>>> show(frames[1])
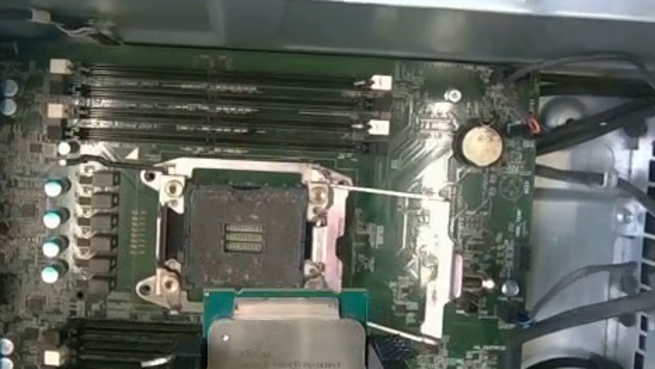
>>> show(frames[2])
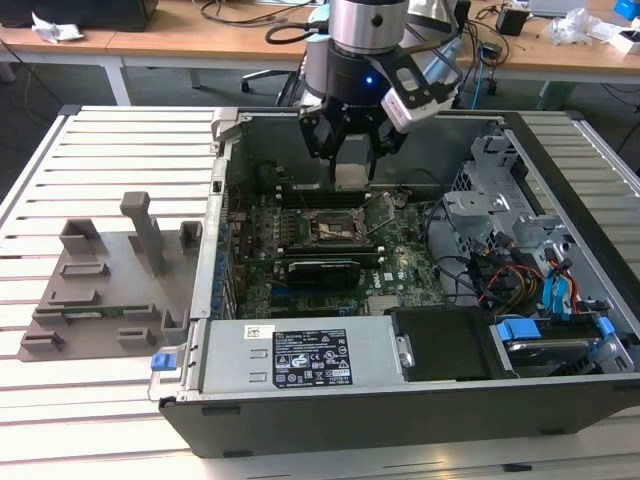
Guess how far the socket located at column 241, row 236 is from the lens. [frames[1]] 27.1 cm
